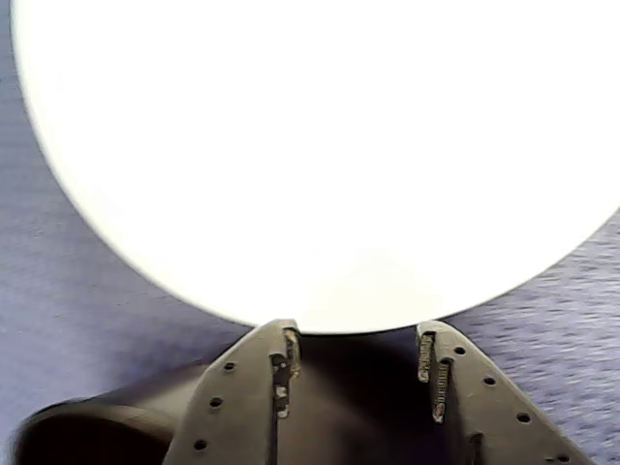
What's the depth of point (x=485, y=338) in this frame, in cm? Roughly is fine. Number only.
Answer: 18
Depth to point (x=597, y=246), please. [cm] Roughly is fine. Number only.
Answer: 16
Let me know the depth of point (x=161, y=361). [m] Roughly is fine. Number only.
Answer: 0.22
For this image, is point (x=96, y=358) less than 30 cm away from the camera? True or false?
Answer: true
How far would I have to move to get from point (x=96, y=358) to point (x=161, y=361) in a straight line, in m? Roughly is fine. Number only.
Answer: 0.04
